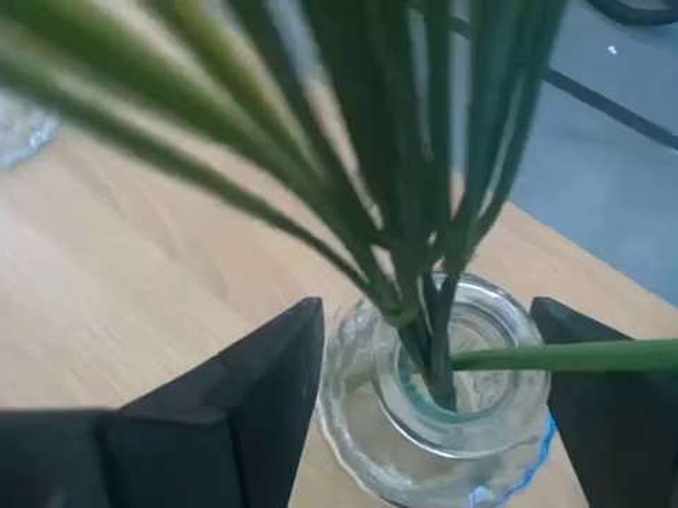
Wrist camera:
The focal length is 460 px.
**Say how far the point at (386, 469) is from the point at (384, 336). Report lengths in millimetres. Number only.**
32

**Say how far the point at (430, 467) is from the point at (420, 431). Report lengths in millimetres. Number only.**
10

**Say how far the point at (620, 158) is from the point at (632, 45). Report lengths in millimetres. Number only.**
396

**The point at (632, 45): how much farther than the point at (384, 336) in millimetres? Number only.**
1241

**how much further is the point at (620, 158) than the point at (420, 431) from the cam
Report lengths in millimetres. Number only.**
1166

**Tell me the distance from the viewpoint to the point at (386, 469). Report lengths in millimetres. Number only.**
109

